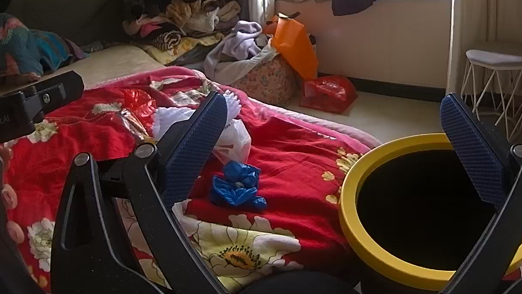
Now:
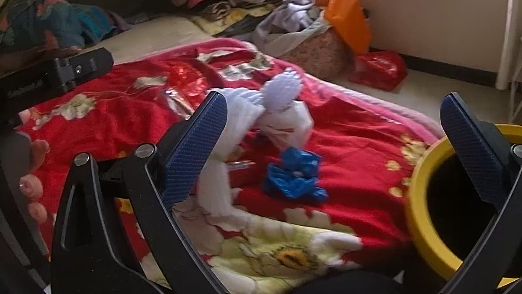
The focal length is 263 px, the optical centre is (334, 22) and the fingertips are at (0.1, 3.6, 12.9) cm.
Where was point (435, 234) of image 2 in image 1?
[367, 236]
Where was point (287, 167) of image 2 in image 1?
[229, 178]
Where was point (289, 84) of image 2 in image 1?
[229, 105]
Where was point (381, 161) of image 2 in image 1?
[317, 172]
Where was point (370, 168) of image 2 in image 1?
[306, 179]
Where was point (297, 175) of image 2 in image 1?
[239, 185]
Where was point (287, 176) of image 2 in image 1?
[230, 187]
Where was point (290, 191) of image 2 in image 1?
[233, 199]
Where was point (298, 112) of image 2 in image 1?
[237, 130]
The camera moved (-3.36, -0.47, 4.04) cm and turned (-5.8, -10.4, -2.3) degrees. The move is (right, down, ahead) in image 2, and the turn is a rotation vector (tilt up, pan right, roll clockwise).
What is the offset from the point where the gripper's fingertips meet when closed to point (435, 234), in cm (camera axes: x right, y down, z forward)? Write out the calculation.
Match in image 1: (367, 236)
Lens distortion: too large to triangulate
Depth by eye: about 17.1 cm
Right of the camera: about 9.4 cm
Down from the camera: about 19.8 cm
From the fingertips = (right, down, depth) - fingertips = (9.4, 19.8, 17.1) - (0.1, 3.6, 12.9) = (9.3, 16.2, 4.2) cm
If I closed now, would that point be between the fingertips? no
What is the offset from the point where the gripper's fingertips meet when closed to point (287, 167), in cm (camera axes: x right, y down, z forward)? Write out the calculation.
Match in image 1: (229, 178)
Lens distortion: too large to triangulate
Depth by eye: about 27.3 cm
Right of the camera: about -5.6 cm
Down from the camera: about 17.1 cm
From the fingertips = (right, down, depth) - fingertips = (-5.6, 17.1, 27.3) - (0.1, 3.6, 12.9) = (-5.7, 13.5, 14.4) cm
If I closed now, would that point be between the fingertips? no
